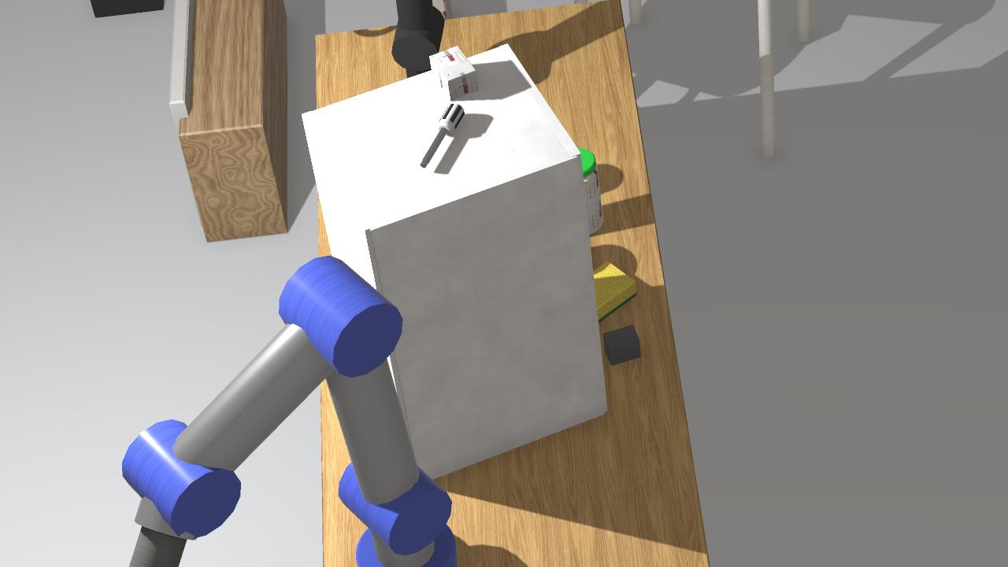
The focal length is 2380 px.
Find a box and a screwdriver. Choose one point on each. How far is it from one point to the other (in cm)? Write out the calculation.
Box: at (453, 73), depth ≈ 325.5 cm
Screwdriver: at (444, 129), depth ≈ 320.8 cm
Difference in the image plane ≈ 8.1 cm
Depth difference = 325.5 − 320.8 = 4.7 cm
Straight-line distance = √(difference in the image plane² + depth difference²) = √(8.1² + 4.7²) = 9.4 cm
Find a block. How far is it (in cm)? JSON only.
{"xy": [621, 345], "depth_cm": 358.2}
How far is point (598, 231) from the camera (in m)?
3.813
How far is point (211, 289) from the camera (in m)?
4.865
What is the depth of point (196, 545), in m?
4.399
